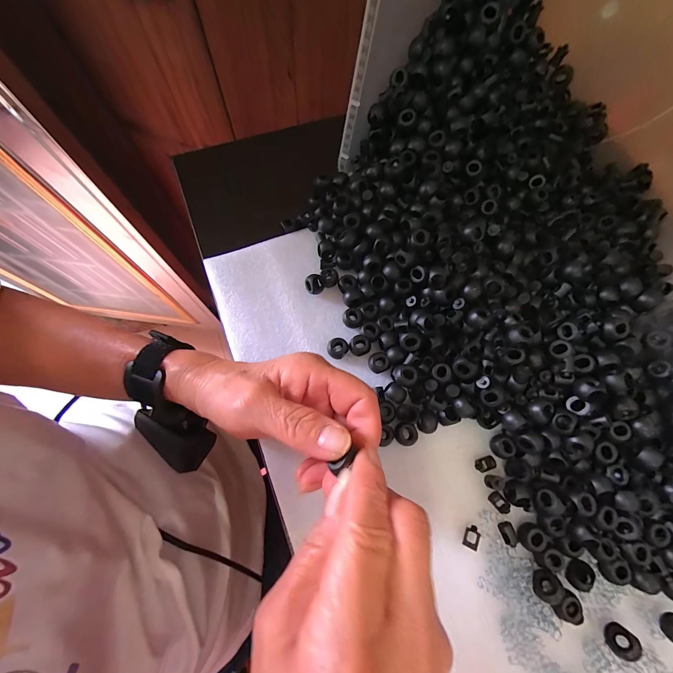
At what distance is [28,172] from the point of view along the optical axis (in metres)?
0.39

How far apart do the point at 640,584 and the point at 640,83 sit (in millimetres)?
548

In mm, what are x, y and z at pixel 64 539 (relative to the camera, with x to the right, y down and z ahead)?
(-175, 131, 195)

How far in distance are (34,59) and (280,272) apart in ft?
1.33

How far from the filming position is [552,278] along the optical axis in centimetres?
24.9

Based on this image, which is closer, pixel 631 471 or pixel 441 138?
pixel 631 471

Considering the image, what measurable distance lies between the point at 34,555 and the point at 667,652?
40.5cm

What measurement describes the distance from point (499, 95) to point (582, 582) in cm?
38.7

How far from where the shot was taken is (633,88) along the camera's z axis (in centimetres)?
38.7

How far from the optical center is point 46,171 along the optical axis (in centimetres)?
38.2

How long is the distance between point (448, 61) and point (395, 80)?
0.150 feet

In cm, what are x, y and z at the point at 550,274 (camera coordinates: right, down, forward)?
(17.6, -5.1, 24.9)

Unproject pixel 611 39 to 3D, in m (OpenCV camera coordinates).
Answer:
(0.310, -0.335, 0.341)

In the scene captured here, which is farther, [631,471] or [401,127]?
[401,127]

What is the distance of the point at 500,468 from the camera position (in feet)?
0.76

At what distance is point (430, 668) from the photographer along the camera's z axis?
10.2 cm

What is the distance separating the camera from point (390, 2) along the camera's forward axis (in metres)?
0.21

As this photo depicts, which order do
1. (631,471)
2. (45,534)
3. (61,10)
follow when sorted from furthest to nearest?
(61,10) → (631,471) → (45,534)

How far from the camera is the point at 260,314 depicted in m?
0.27

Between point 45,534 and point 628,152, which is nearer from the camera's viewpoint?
point 45,534

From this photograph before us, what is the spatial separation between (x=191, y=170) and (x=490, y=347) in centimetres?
38.0

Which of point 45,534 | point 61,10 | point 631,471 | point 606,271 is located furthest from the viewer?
point 61,10

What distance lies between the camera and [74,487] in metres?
0.22
